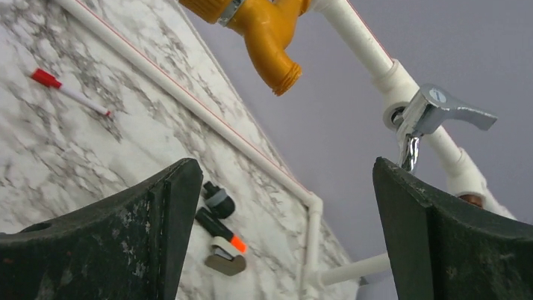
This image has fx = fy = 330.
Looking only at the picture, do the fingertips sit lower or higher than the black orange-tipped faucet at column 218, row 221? higher
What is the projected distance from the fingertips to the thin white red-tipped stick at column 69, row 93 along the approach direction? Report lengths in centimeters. ~24.1 centimeters
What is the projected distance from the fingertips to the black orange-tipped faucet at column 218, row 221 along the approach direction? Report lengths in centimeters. ~13.7 centimeters
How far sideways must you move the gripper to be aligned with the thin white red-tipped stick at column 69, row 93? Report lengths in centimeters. left: 31.6 centimeters
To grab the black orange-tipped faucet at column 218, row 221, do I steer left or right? left
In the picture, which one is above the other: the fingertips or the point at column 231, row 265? the fingertips
